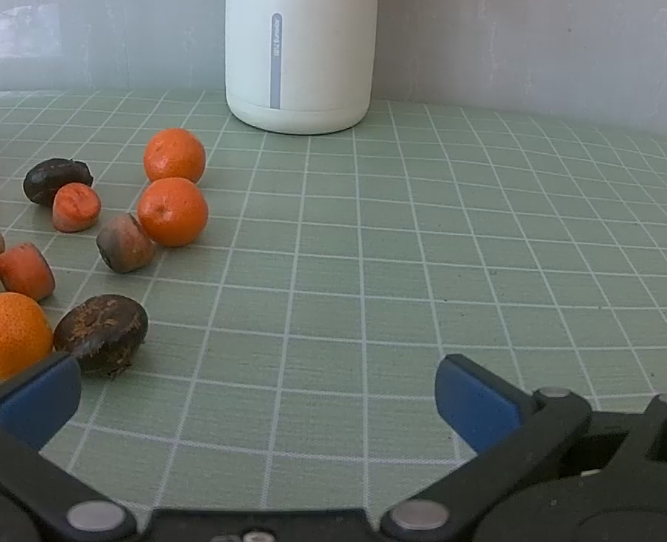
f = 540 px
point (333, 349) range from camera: 26 cm
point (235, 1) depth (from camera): 41 cm
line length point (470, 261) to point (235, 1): 28 cm
